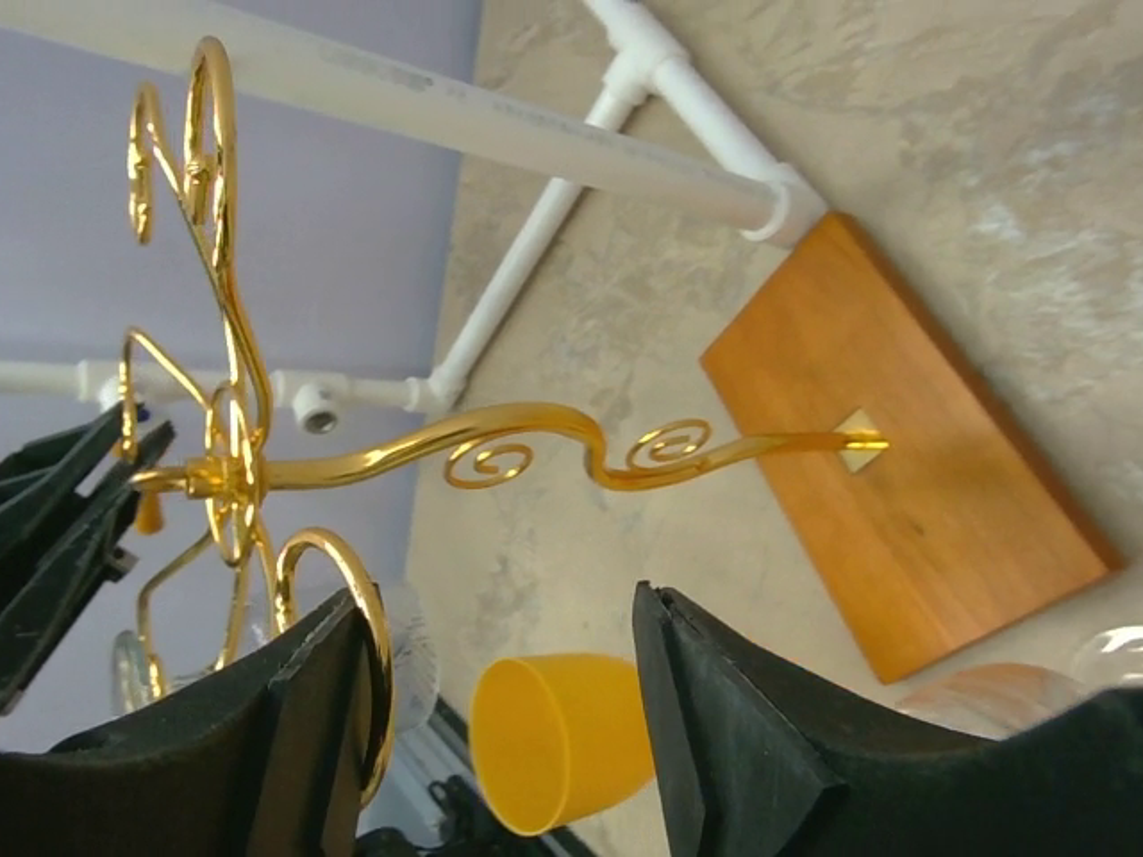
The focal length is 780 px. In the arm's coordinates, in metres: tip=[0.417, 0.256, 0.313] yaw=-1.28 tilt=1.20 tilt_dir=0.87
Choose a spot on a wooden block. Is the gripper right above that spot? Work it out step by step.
Wooden block: pixel (952, 540)
Going straight down, the gripper lands at: (1078, 540)
Gap right in the image ≈ -0.050 m
Gap up in the image ≈ -0.002 m
Image right, in the arm's axes = (cos(yaw), sin(yaw)) = (cos(-1.28), sin(-1.28)) = (0.287, -0.958)
Image up, in the arm's axes = (-sin(yaw), cos(yaw)) = (0.958, 0.287)
Move = gap right × image right + gap up × image up = -0.050 × (0.287, -0.958) + (-0.002) × (0.958, 0.287) = (-0.016, 0.047) m
Goal = tip + move = (0.417, 0.256) + (-0.016, 0.047) = (0.401, 0.303) m
Length of the move = √((-0.016)² + 0.047²) = 0.050 m
Lined up (within 0.02 m)? 0.050 ≥ 0.02, so no
